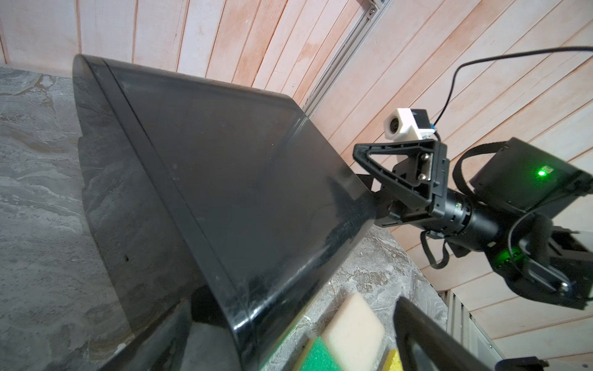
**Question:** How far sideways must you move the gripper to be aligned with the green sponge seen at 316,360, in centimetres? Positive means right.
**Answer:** 3.1

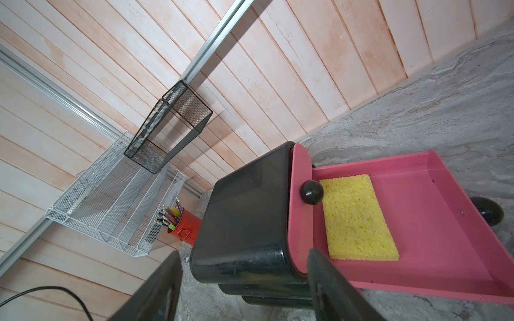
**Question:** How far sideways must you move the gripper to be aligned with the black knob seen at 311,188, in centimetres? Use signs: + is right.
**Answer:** 8.4

